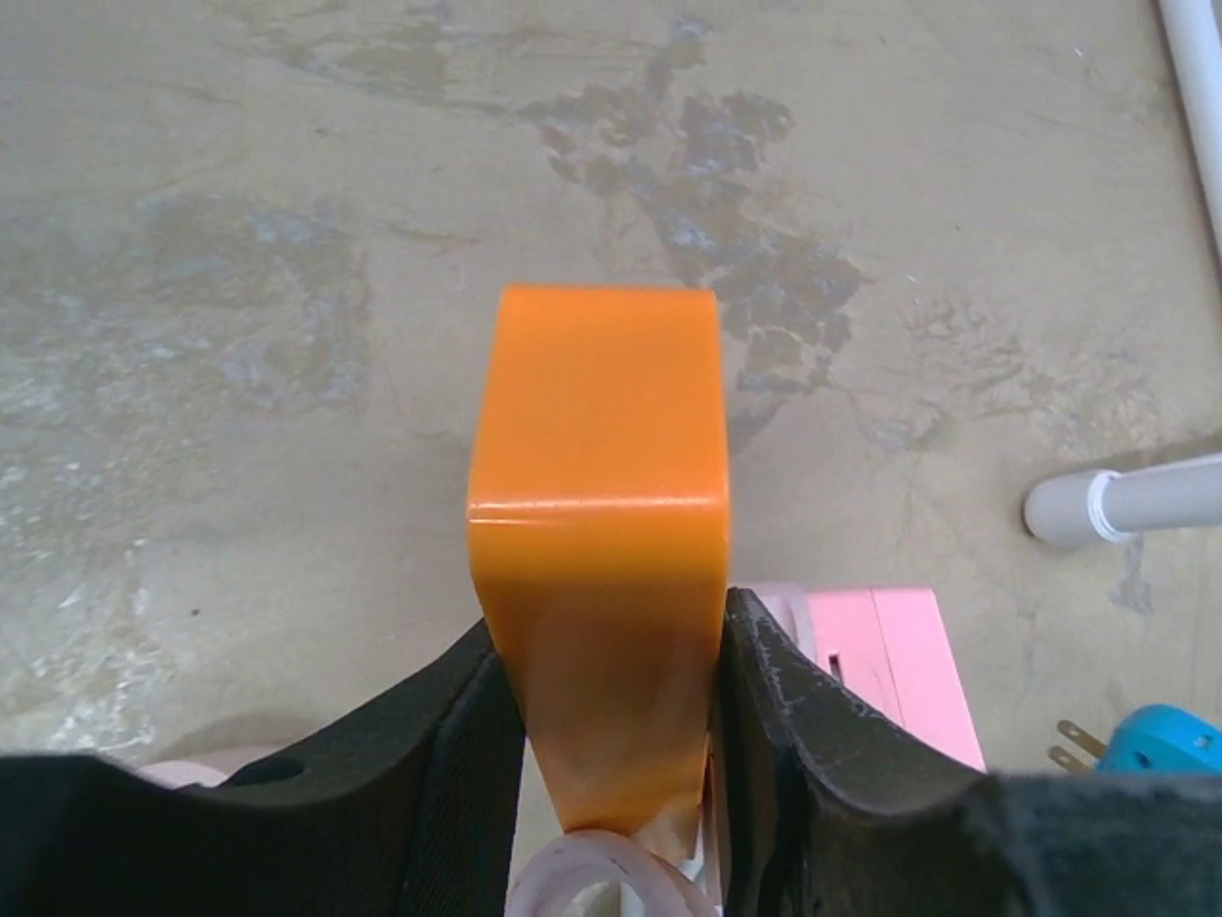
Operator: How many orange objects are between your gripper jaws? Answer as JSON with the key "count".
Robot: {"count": 1}
Operator: The orange block near <600, 440> width?
Robot: Somewhere near 1.2 inches.
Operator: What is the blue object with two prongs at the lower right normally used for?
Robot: It is normally plugged into an electrical outlet to connect to power.
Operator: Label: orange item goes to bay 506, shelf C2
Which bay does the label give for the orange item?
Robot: Bay 506
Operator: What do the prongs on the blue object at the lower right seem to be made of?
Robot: They seem to be made of metal.
